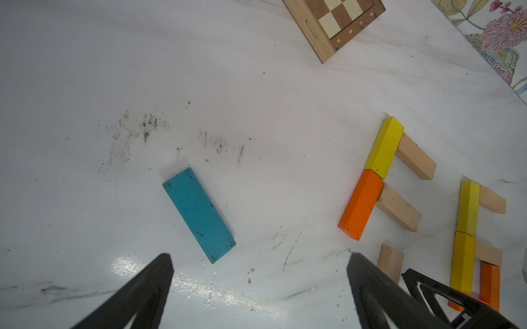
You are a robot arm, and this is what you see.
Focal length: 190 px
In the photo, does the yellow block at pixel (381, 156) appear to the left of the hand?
nope
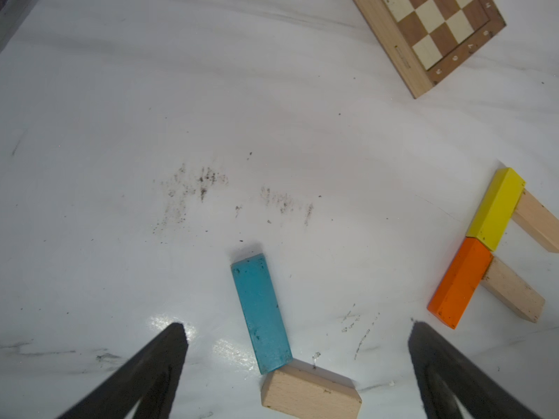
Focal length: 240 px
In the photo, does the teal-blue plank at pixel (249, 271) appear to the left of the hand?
yep
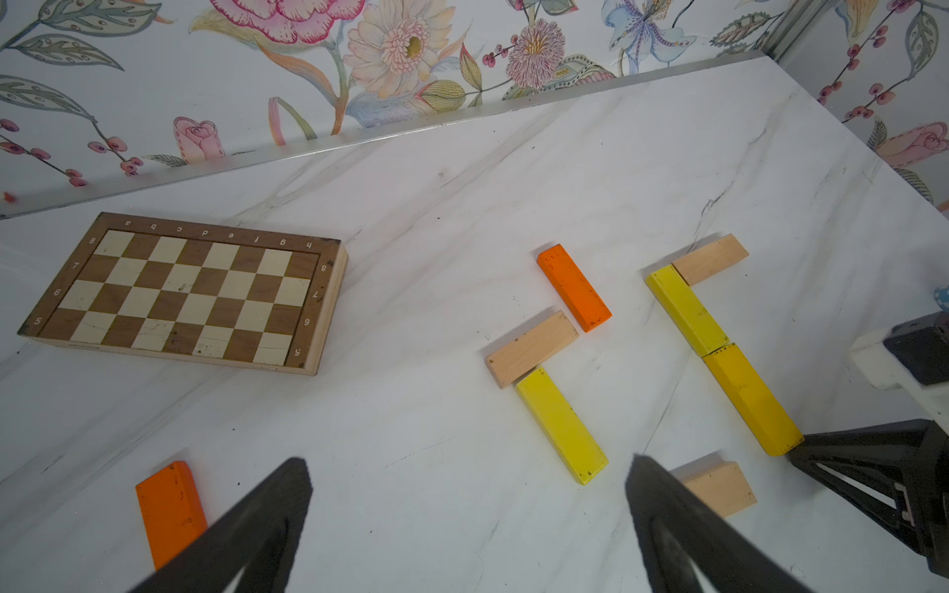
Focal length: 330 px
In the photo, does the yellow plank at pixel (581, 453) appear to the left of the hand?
nope
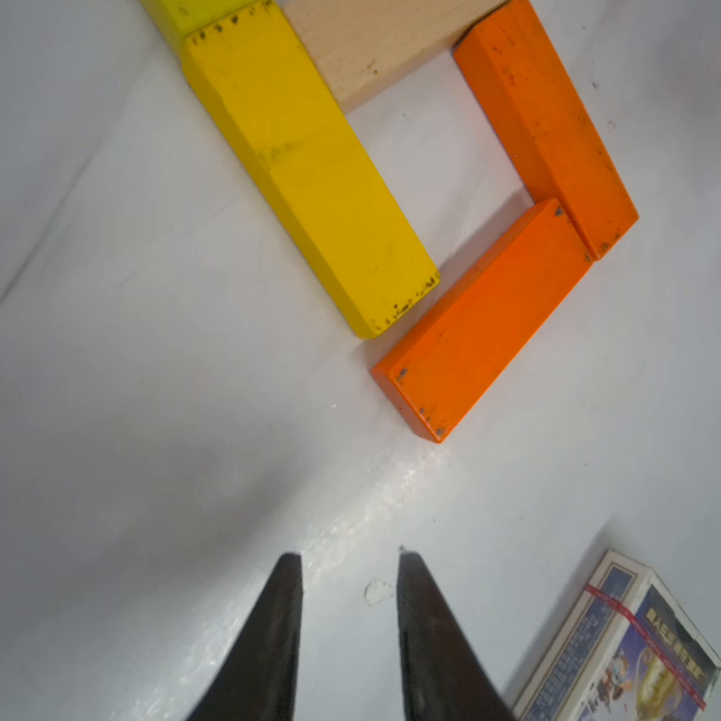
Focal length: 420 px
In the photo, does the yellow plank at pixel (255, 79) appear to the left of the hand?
yep
